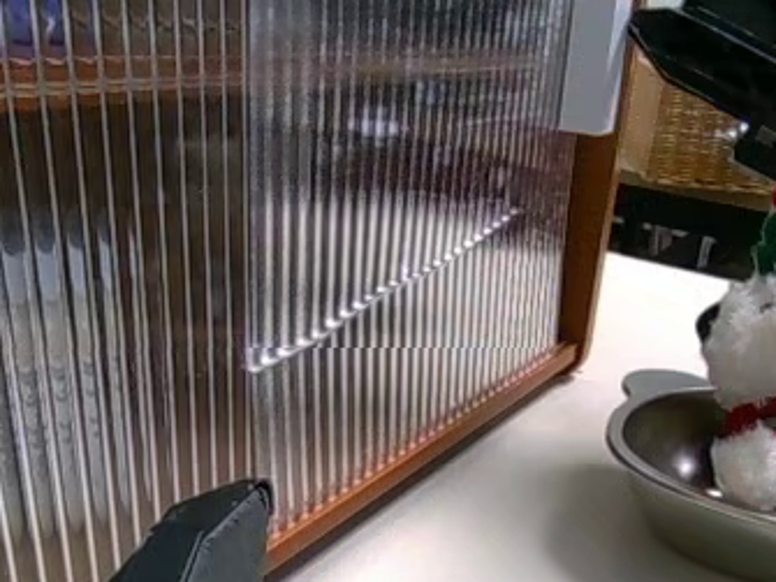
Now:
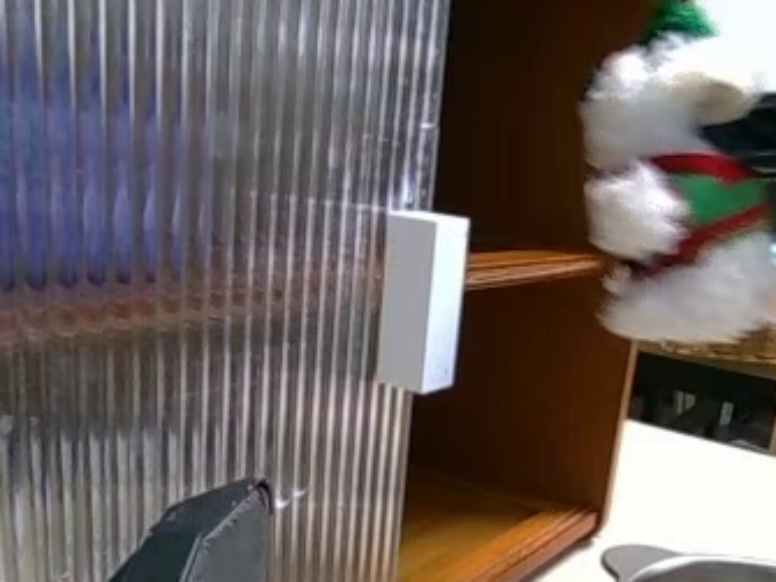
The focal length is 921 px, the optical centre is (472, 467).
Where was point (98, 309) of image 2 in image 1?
out of view
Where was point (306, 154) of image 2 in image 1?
out of view
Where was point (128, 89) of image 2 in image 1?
out of view
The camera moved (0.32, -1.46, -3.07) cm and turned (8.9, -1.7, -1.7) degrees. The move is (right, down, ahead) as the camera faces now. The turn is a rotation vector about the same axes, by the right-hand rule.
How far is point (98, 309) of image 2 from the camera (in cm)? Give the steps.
Match in image 1: out of view, so can't triangulate
Estimated depth ≈ 22.9 cm
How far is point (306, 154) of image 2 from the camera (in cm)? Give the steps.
Match in image 1: out of view, so can't triangulate
Estimated depth ≈ 28.1 cm
